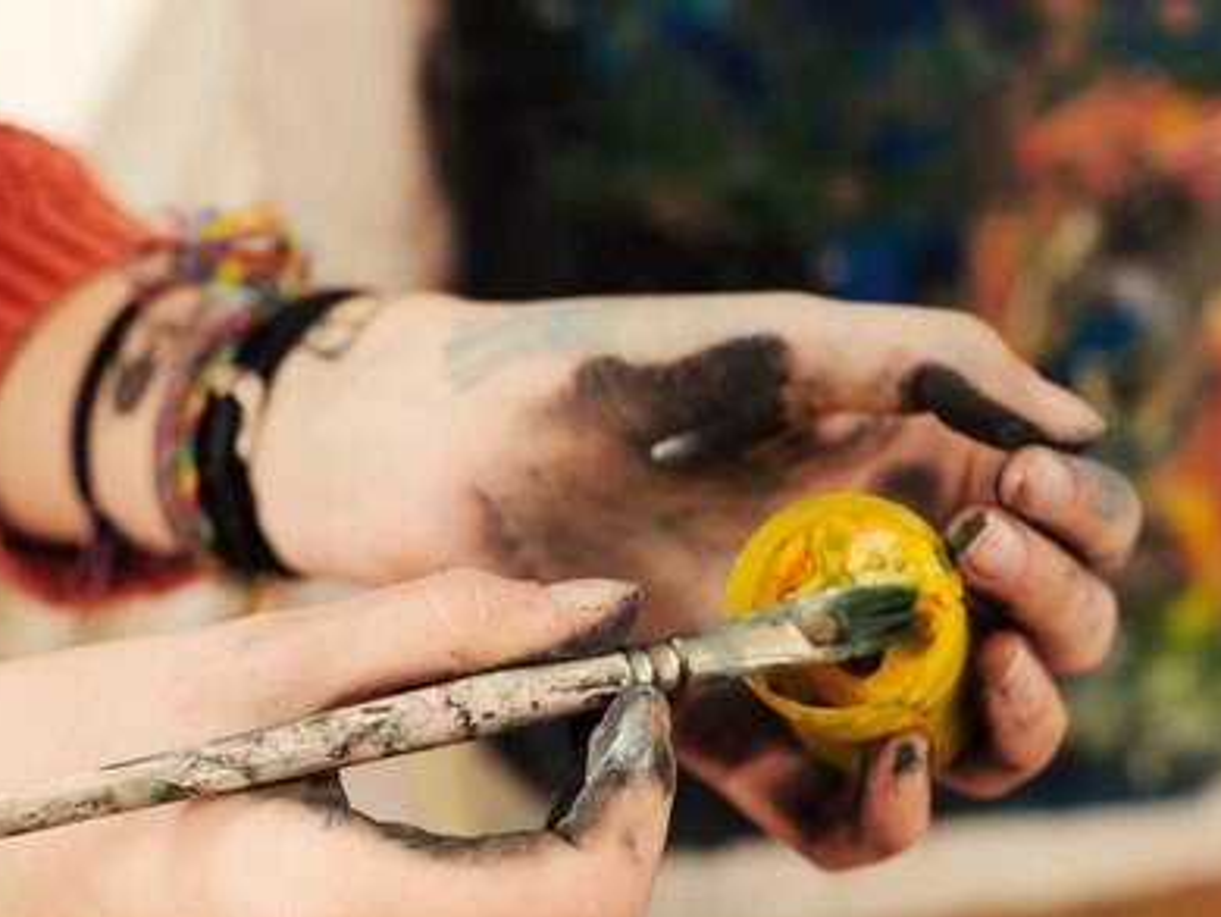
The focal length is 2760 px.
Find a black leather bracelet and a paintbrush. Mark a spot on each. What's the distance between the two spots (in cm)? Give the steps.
Black leather bracelet: at (230, 427), depth ≈ 55.2 cm
Paintbrush: at (352, 737), depth ≈ 42.6 cm
Difference in the image plane ≈ 6.6 cm
Depth difference = 55.2 - 42.6 = 12.6 cm
Total distance = √(difference in the image plane² + depth difference²) = √(6.6² + 12.6²) = 14.2 cm
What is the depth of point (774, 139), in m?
0.754
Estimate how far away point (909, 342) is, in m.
0.508
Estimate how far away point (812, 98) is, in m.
0.750
